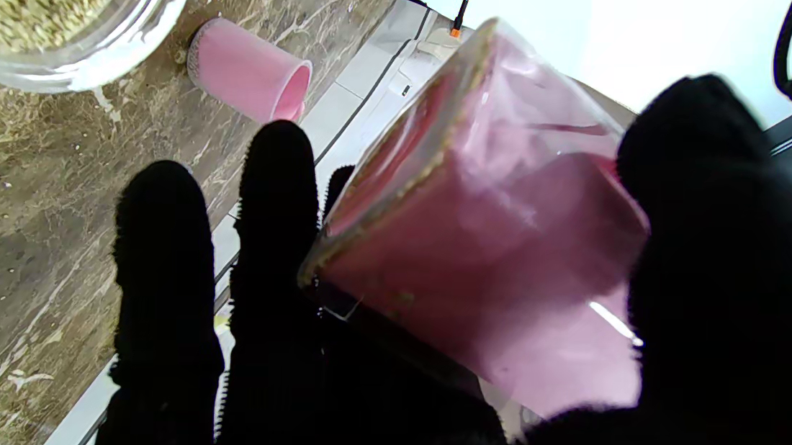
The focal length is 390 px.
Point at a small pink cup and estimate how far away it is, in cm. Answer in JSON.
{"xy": [248, 78], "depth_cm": 28.4}
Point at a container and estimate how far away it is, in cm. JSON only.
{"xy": [491, 261], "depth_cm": 6.9}
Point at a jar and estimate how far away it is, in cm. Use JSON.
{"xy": [52, 31], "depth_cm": 18.6}
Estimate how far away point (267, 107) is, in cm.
28.3
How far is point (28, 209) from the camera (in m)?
0.232
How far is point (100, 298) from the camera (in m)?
0.366
